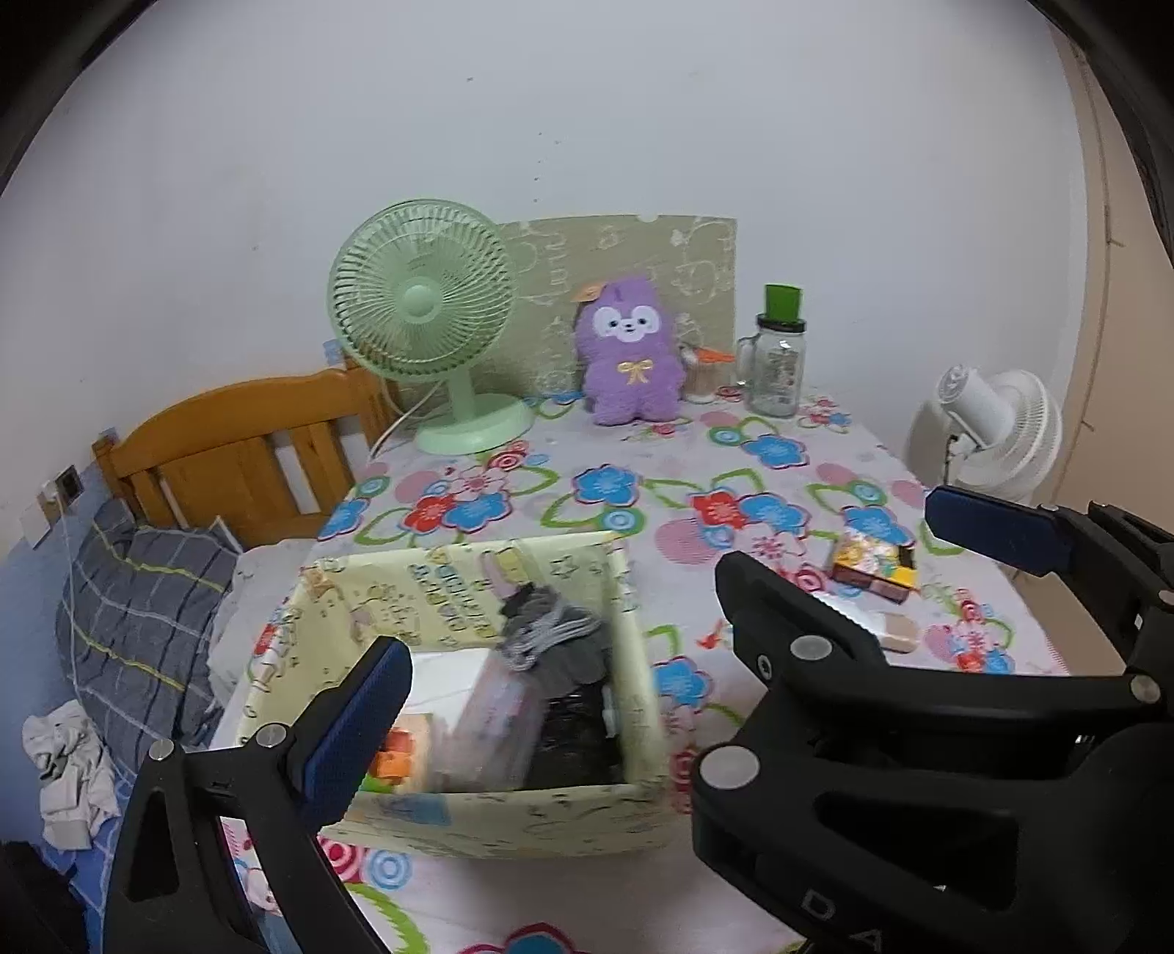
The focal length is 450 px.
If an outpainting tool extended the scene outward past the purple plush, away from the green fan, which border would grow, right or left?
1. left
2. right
2
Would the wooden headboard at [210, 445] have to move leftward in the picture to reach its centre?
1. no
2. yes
1
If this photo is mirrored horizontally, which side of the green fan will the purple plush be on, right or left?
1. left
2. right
1
